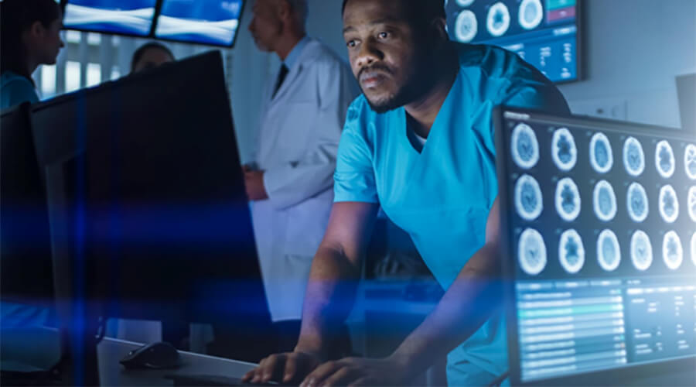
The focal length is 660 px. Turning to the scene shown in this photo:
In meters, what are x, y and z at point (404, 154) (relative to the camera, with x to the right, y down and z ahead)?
(0.11, -0.08, 1.31)

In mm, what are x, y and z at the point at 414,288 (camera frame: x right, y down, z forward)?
(204, 289, 2018)

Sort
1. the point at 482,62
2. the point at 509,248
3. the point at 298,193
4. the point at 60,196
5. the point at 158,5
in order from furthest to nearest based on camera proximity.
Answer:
the point at 158,5, the point at 298,193, the point at 482,62, the point at 60,196, the point at 509,248

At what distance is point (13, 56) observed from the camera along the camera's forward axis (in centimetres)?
180

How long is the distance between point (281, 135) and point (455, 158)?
3.46 feet

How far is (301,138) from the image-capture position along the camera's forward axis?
7.07 ft

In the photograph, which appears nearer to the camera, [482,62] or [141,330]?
[482,62]

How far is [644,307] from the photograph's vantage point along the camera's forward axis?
0.74 meters

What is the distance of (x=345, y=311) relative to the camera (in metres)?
1.34

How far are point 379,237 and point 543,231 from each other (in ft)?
5.21

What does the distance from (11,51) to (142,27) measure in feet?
4.30

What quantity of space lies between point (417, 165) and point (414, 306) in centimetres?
80

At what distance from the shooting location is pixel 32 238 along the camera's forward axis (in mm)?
850

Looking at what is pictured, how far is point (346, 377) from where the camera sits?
28.0 inches

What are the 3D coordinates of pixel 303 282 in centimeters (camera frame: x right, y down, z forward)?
(-15, 29, 217)

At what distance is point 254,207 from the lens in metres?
2.34

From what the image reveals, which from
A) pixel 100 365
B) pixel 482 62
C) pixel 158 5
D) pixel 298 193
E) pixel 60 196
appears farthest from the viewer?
pixel 158 5

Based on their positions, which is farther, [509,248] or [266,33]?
[266,33]

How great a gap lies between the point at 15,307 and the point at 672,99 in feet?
5.36

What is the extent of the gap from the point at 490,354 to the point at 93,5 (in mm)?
2447

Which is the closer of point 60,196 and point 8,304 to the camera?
point 60,196

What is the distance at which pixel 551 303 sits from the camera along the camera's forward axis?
67 cm

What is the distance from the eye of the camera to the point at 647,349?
73 cm
